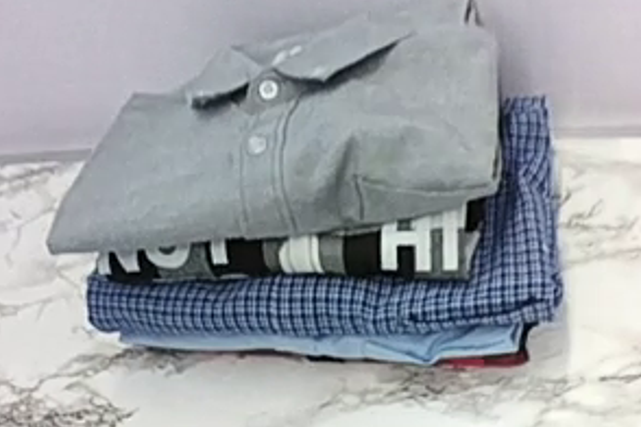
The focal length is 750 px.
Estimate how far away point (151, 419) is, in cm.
48.7
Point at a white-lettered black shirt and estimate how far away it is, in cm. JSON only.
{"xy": [295, 249], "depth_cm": 41.9}
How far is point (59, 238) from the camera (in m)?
0.436
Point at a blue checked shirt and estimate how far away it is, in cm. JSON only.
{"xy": [522, 253], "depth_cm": 40.6}
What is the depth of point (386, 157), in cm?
39.0
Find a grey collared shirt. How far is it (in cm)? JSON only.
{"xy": [317, 133], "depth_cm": 41.1}
